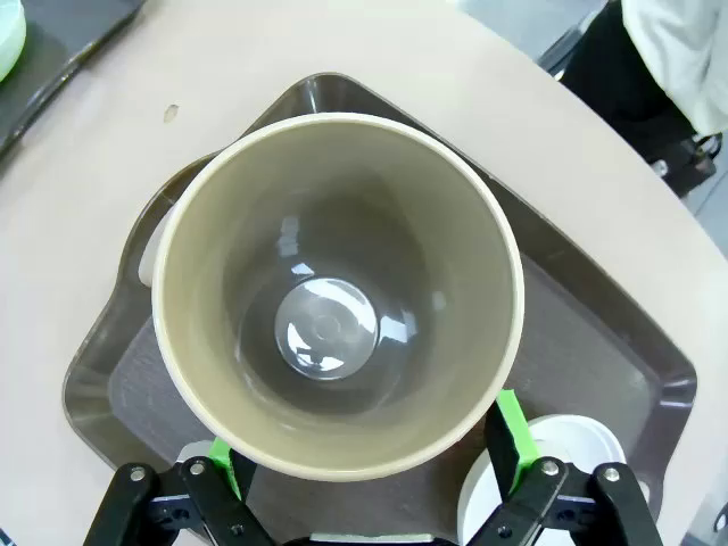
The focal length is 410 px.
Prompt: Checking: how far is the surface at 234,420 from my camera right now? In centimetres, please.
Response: 9.2

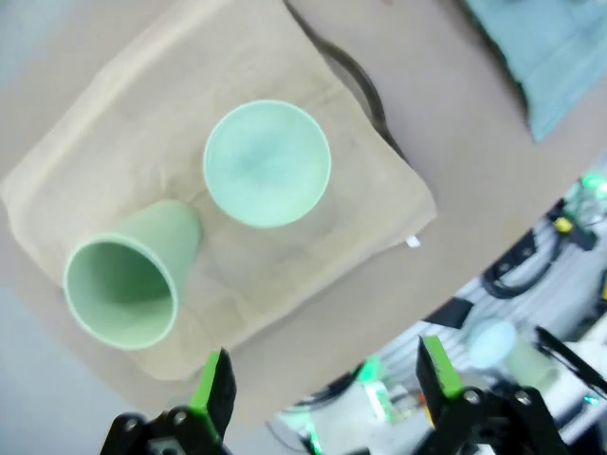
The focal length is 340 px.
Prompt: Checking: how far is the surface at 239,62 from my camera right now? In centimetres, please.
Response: 31.2

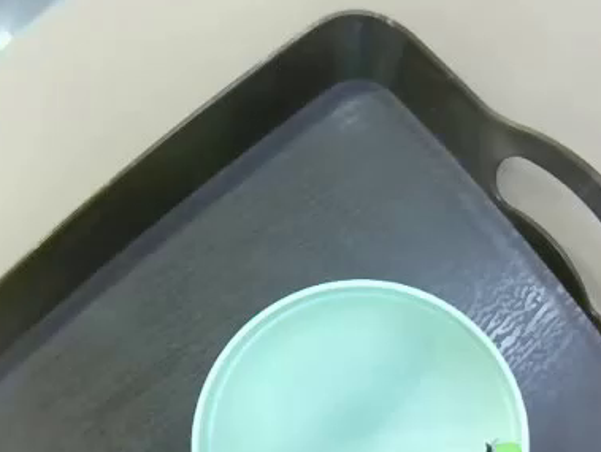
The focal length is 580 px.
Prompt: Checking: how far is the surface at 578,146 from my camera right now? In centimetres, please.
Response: 24.7

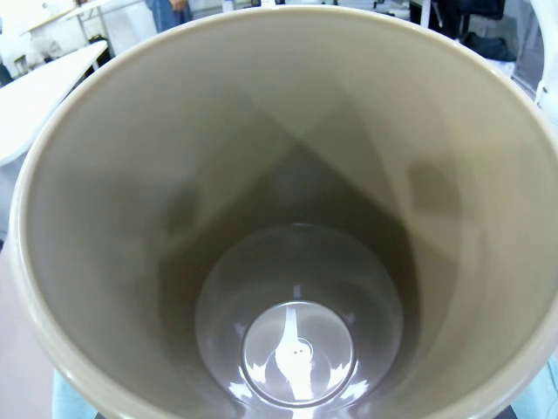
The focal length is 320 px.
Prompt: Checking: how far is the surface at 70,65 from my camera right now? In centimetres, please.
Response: 74.7

